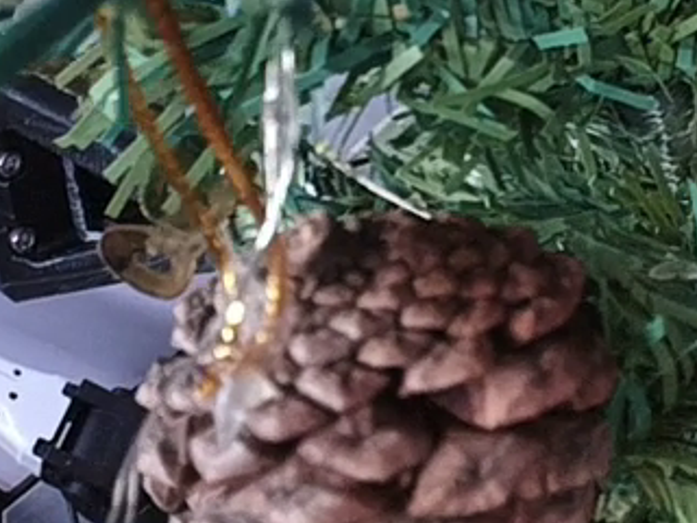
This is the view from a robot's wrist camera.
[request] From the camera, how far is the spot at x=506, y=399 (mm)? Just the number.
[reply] 48
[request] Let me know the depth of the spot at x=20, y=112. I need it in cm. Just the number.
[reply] 16
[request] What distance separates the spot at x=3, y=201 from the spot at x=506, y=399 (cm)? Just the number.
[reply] 16
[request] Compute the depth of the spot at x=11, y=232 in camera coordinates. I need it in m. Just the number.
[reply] 0.18
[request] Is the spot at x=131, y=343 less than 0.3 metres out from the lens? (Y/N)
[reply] N
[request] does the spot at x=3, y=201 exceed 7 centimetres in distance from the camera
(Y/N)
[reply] Y
